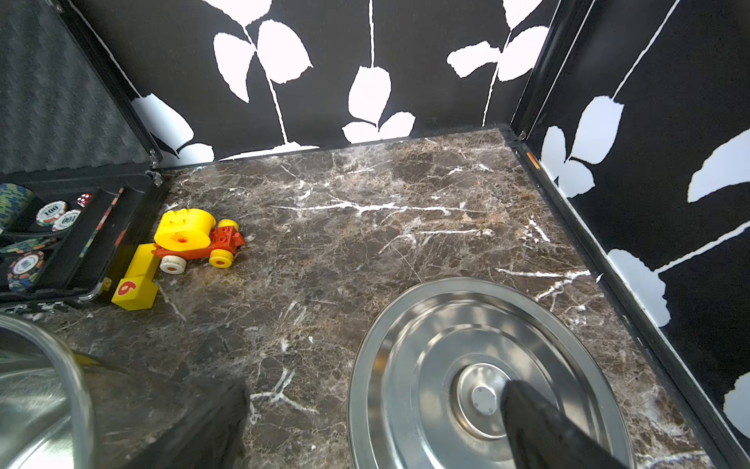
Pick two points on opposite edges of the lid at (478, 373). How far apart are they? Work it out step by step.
Actual size ≈ 26.1 cm
Edge pixels: (352, 373), (601, 373)
Size in the image = 601 − 352 = 249 px
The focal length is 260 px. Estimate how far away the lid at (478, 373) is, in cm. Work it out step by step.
Depth = focal length × actual size ÷ size in the image = 260 × 26.1 ÷ 249 = 27.3 cm
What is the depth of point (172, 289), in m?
0.348
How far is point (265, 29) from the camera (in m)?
0.372
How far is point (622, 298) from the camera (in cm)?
34.5
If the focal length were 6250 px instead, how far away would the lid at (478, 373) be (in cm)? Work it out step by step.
Depth = focal length × actual size ÷ size in the image = 6250 × 26.1 ÷ 249 = 655.1 cm
